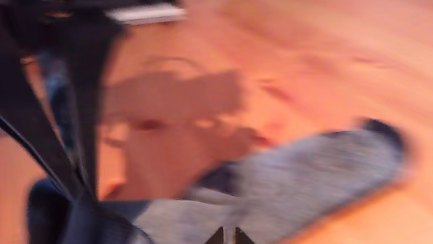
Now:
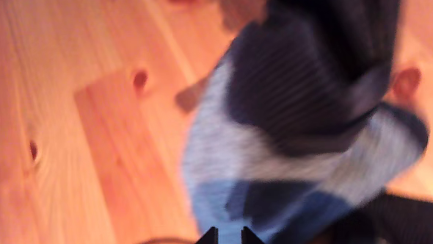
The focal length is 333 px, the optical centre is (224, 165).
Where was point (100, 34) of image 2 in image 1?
hidden
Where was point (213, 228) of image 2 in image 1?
on the gripper
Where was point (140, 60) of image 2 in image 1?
[116, 176]
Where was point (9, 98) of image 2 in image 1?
out of view
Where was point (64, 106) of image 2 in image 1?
hidden
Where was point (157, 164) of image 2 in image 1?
out of view
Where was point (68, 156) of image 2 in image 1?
out of view
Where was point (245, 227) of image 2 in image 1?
on the gripper
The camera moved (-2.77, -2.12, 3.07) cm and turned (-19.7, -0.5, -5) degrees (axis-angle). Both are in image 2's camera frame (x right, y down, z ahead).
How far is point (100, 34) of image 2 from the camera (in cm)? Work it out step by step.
In image 1: hidden, so can't triangulate
Depth by eye ≈ 28.9 cm
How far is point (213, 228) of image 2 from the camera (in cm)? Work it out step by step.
In image 1: it moves with the camera, so can't triangulate
Depth by eye ≈ 12.7 cm
